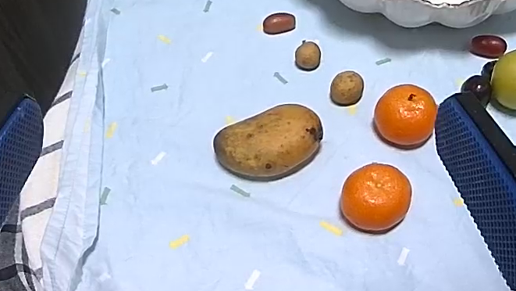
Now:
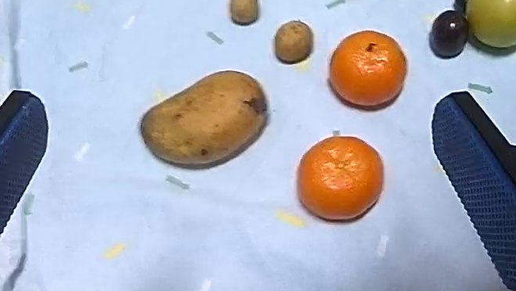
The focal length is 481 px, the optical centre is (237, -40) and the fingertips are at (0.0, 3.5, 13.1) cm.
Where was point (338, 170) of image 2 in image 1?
[377, 188]
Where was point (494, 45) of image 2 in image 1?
[511, 108]
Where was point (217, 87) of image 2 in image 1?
[285, 115]
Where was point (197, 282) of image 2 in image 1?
[247, 273]
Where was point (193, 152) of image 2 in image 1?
[260, 166]
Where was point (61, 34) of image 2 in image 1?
[144, 58]
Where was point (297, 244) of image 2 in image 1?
[334, 249]
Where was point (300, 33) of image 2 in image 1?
[354, 81]
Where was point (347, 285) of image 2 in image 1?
[372, 285]
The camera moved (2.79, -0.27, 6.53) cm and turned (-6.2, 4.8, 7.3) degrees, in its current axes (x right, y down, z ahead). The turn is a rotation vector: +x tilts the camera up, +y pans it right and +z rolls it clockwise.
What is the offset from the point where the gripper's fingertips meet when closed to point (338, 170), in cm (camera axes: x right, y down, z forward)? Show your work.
Same point in image 1: (377, 188)
Lens distortion: too large to triangulate
Estimated depth ≈ 21.4 cm
Right of the camera ≈ 4.9 cm
Down from the camera ≈ 10.2 cm
Offset = (right, down, depth) - fingertips = (4.9, 10.2, 21.4) - (0.0, 3.5, 13.1) = (4.9, 6.7, 8.3) cm
Between the fingers? no
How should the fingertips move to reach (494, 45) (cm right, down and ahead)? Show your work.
Same point in image 1: (511, 108)
Lens distortion: too large to triangulate
Estimated depth ≈ 27.6 cm
Right of the camera ≈ 16.6 cm
Down from the camera ≈ 5.5 cm
Offset = (right, down, depth) - fingertips = (16.6, 5.5, 27.6) - (0.0, 3.5, 13.1) = (16.6, 2.0, 14.5) cm
Between the fingers? no
